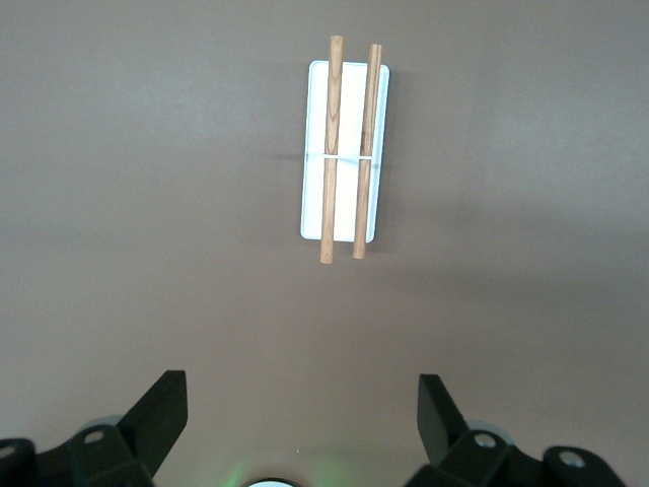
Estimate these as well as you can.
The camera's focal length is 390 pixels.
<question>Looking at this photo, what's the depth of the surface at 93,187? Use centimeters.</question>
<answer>about 56.5 centimeters</answer>
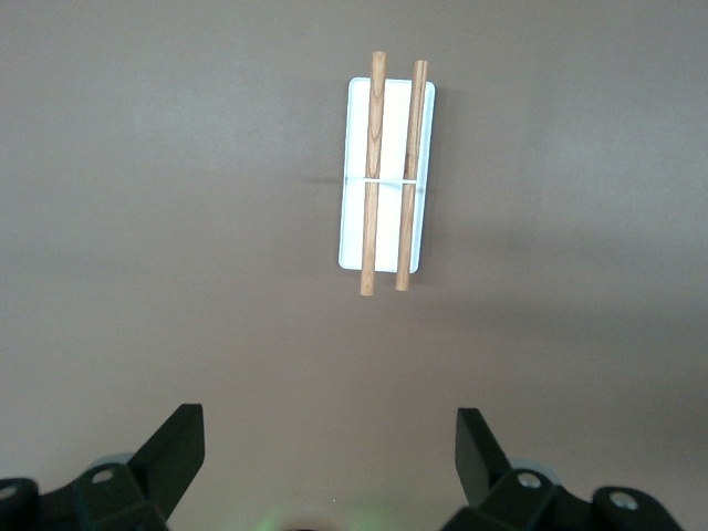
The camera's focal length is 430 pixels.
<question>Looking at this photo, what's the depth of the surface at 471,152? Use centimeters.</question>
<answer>about 54.2 centimeters</answer>
